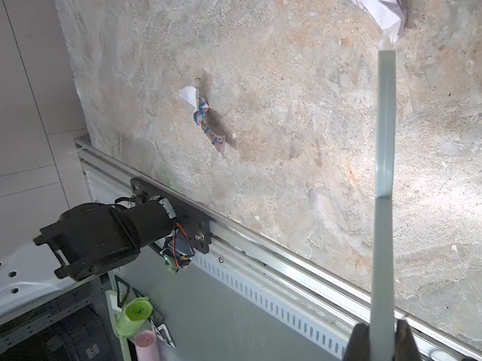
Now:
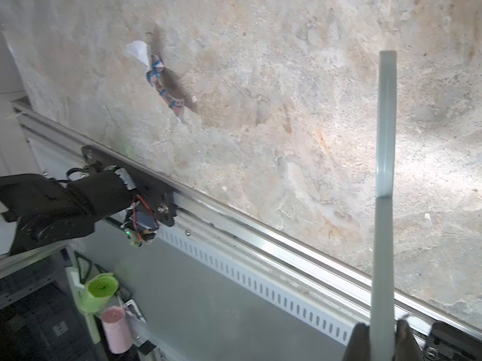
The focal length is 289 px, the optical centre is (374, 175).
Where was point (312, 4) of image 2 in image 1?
[344, 51]
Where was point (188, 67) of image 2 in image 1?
[230, 107]
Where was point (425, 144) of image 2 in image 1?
[450, 177]
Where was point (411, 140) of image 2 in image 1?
[437, 173]
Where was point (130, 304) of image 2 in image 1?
[162, 329]
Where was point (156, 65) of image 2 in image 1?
[202, 106]
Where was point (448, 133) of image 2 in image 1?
[473, 167]
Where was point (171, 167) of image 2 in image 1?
[209, 197]
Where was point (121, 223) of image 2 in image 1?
[161, 249]
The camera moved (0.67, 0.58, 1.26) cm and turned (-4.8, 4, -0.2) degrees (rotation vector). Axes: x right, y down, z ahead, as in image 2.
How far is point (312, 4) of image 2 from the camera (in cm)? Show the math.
Same point in image 1: (344, 51)
Lens distortion: small, but non-square pixels can throw off triangulation
Estimated depth ≈ 25.0 cm
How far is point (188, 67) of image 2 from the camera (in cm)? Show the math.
Same point in image 1: (230, 107)
Lens distortion: small, but non-square pixels can throw off triangulation
Estimated depth ≈ 33.4 cm
